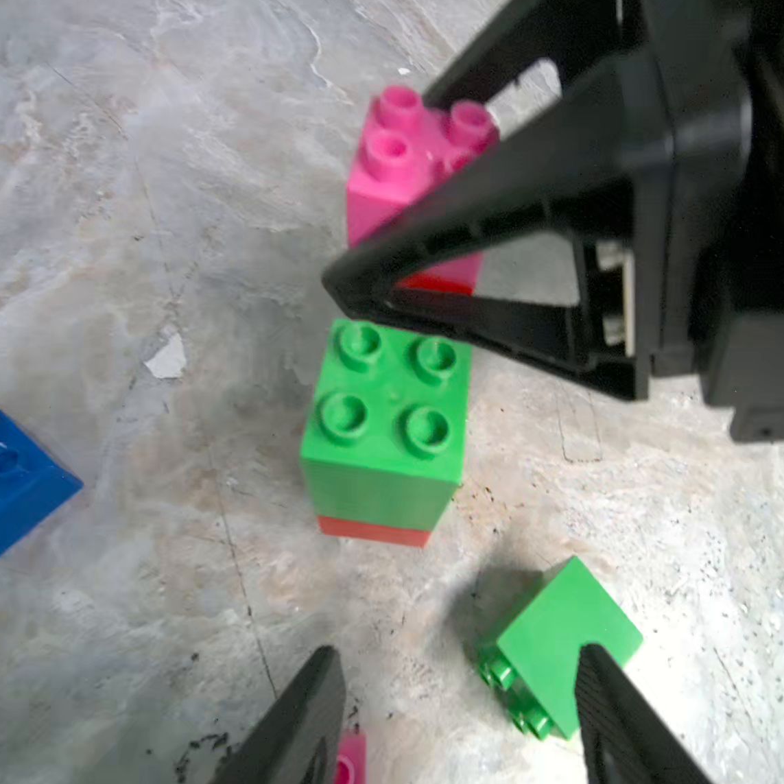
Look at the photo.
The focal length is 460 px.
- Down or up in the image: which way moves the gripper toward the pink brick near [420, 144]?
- up
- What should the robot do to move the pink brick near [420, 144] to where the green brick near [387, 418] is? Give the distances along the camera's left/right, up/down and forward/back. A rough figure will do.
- left: 6 millimetres, down: 57 millimetres, back: 8 millimetres
